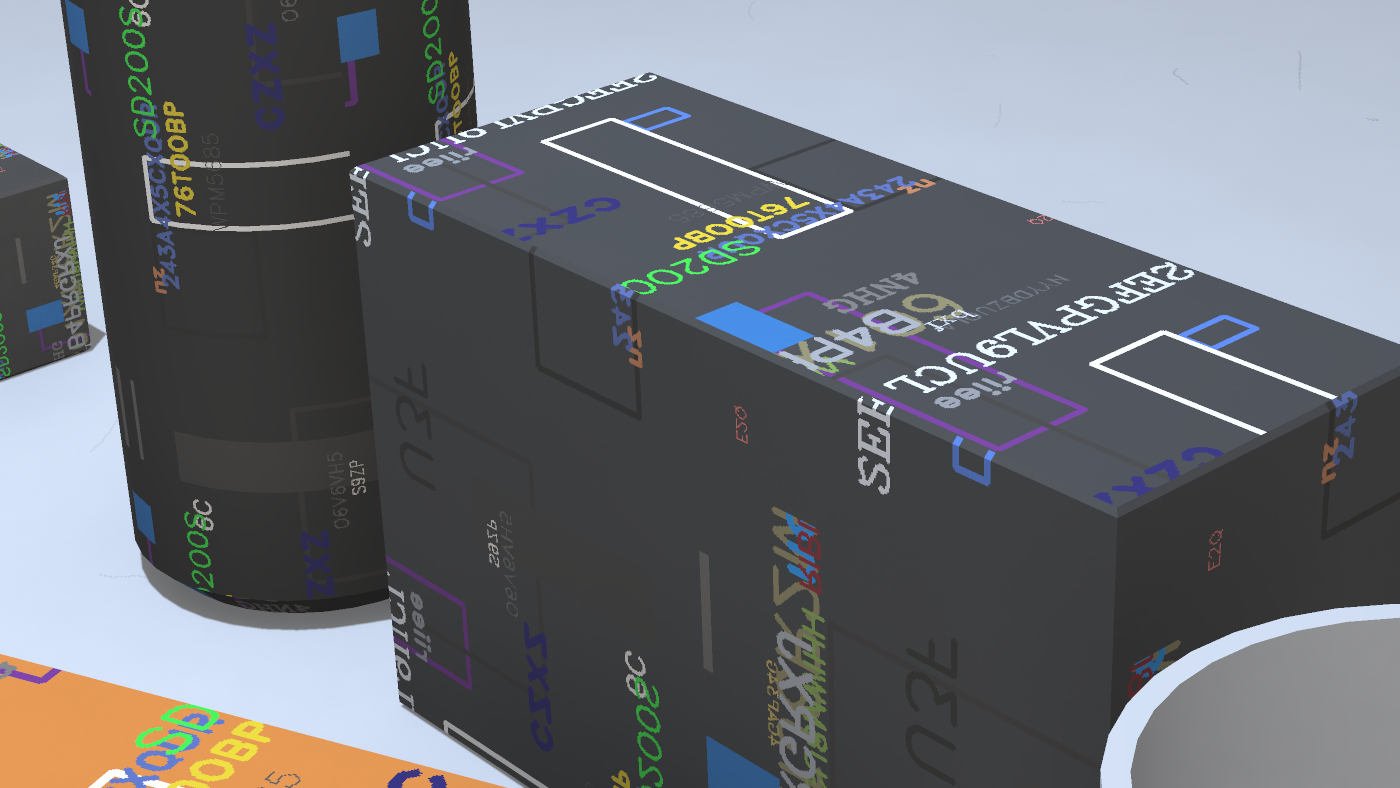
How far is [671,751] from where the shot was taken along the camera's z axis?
1.340 feet

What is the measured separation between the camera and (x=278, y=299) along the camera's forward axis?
18.23 inches

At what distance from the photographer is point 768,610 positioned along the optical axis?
1.243 feet

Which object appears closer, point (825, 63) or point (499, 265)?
point (499, 265)

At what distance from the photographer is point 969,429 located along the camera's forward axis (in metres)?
0.340

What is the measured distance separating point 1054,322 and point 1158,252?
0.870ft

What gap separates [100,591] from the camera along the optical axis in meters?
0.505

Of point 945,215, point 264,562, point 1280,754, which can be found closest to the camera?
point 1280,754

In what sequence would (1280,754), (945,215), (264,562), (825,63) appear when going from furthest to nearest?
(825,63), (264,562), (945,215), (1280,754)

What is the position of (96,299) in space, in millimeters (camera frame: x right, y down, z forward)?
(-133, -21, 622)

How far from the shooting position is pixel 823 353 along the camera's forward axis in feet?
1.184

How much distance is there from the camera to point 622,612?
1.334 ft

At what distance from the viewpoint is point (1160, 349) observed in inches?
14.12

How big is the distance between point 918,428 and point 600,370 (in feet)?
0.208

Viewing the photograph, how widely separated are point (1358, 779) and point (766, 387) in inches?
3.58

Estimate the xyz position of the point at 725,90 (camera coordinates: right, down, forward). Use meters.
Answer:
(0.007, -0.078, 0.729)

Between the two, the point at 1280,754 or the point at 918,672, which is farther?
the point at 918,672

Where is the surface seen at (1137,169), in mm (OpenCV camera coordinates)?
(104, -53, 670)

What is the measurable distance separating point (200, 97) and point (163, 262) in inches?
1.25

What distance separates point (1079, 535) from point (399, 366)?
141mm

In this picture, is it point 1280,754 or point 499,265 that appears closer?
point 1280,754

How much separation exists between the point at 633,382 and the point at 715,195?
38 millimetres

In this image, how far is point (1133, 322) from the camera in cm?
36.6
